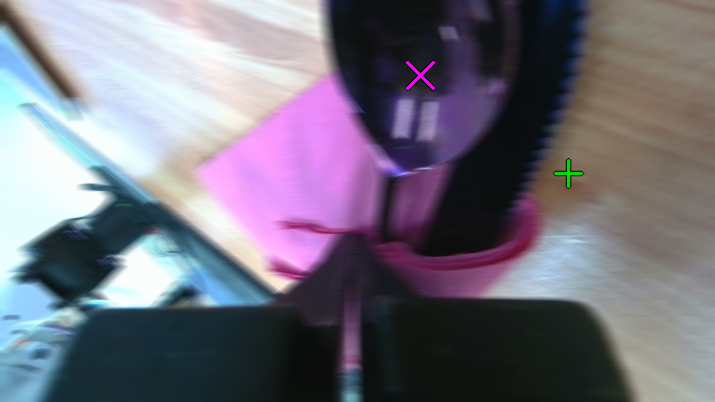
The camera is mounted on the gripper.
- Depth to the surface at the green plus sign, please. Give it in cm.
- Depth: 7.4 centimeters.
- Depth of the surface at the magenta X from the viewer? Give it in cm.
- Close to 7.2 centimeters.
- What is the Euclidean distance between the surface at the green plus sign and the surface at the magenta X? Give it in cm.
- 3.7 centimeters or so.
